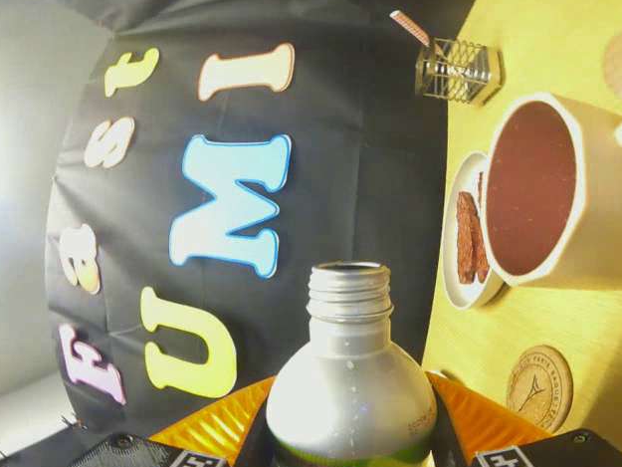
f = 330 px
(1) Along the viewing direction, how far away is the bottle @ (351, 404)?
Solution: It's roughly 8.9 cm from the lens.
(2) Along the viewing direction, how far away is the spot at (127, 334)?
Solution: It's roughly 80.3 cm from the lens.
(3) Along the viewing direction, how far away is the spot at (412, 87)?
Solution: It's roughly 67.9 cm from the lens.
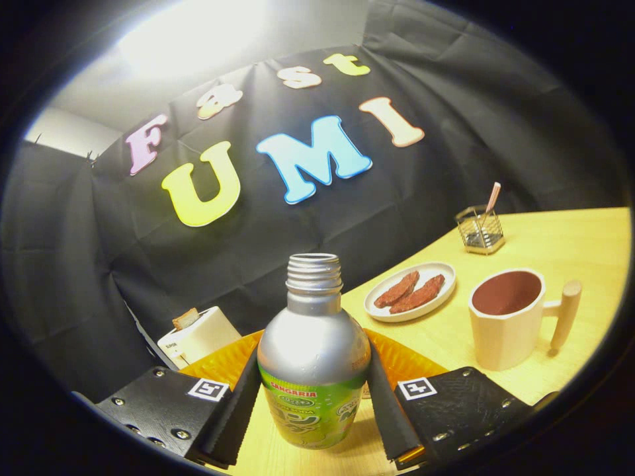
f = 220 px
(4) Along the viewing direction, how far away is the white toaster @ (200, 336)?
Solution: It's roughly 34.1 cm from the lens.
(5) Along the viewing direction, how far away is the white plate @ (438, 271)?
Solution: It's roughly 43.6 cm from the lens.
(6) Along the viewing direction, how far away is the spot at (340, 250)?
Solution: It's roughly 69.8 cm from the lens.
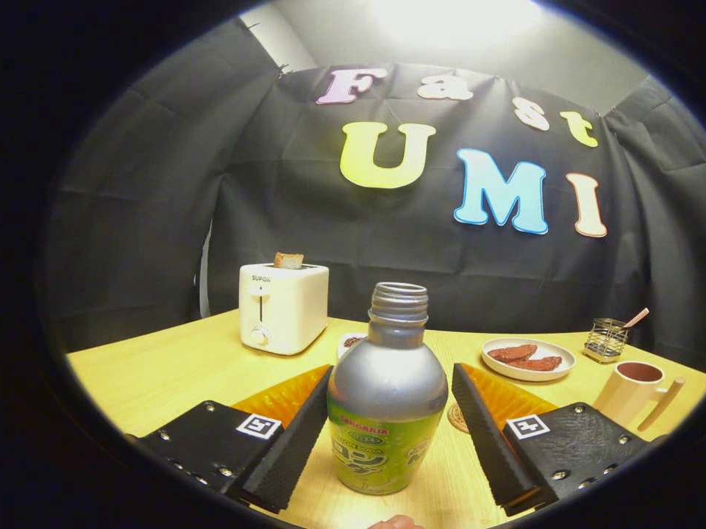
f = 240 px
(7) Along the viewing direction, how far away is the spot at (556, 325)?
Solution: It's roughly 58.2 cm from the lens.
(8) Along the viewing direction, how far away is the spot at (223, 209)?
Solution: It's roughly 78.4 cm from the lens.
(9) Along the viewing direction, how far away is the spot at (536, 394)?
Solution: It's roughly 22.5 cm from the lens.
